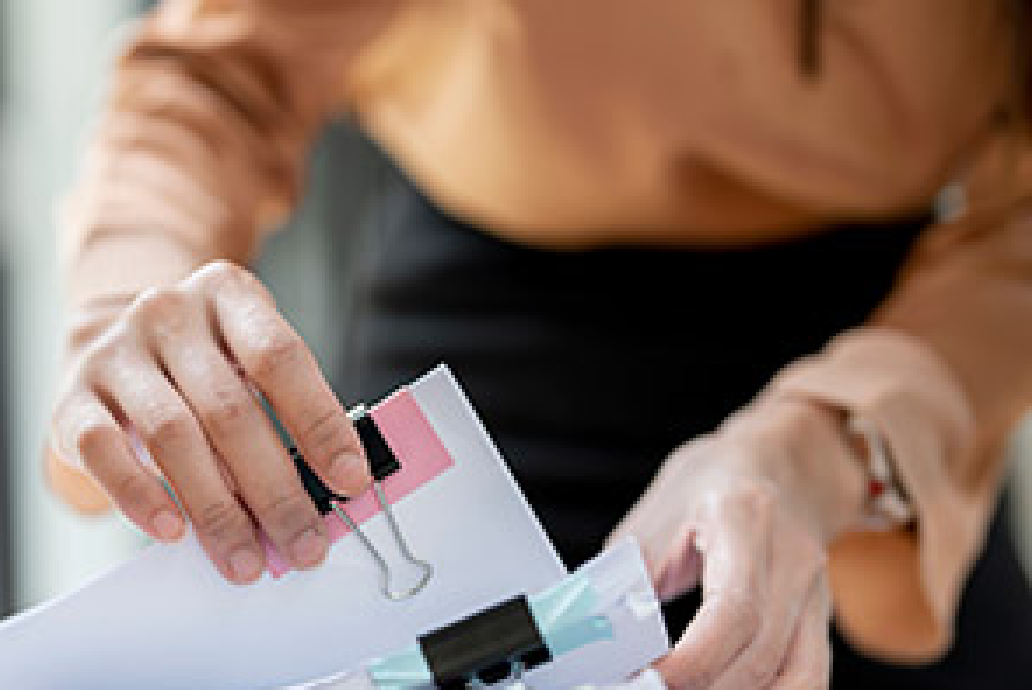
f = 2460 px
> Is the point at (253, 425) less than 1.2 m away from where the picture was taken?
Yes.
> Compute the norm of the vector from the pink highlighted paper at (400, 481) to the binder clip at (379, 474). Measure in m.
0.006 m.
> Estimate how far from the lens the binder clip at (379, 474) is. Measure in m.
0.720 m.
> I want to know how far the point at (306, 562) is from the camera. Measure in m.
0.721 m.
> the depth at the pink highlighted paper at (400, 481)? Measure in m.
0.720 m.
> Find the distance between the point at (397, 457) and the document at (260, 621). Measure in m.
0.063 m.
